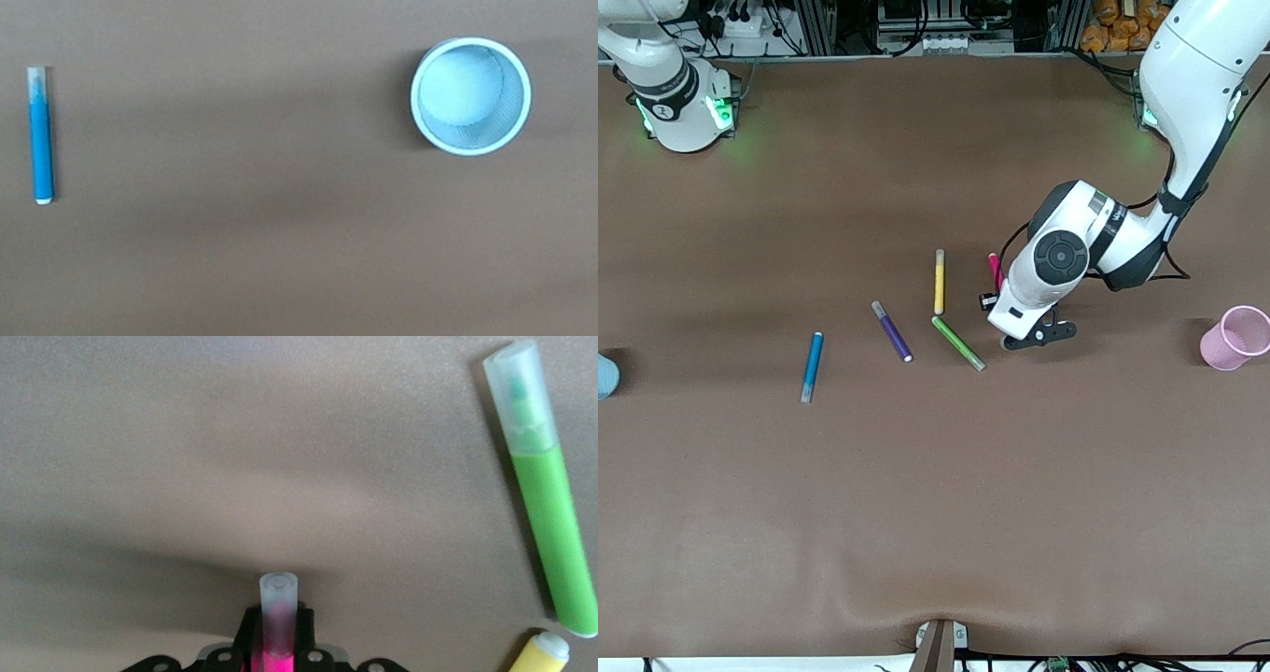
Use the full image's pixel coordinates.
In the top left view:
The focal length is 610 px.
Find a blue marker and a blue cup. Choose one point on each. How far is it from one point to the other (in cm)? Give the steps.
Blue marker: at (40, 137), depth ≈ 56.5 cm
Blue cup: at (471, 97), depth ≈ 55.0 cm
Offset across the image ≈ 40.2 cm
Depth offset = 56.5 − 55.0 = 1.5 cm
Total distance = √(offset across the image² + depth offset²) = √(40.2² + 1.5²) = 40.2 cm
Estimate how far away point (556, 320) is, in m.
0.596
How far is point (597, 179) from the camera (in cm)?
56.5
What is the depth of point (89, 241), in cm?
59.8
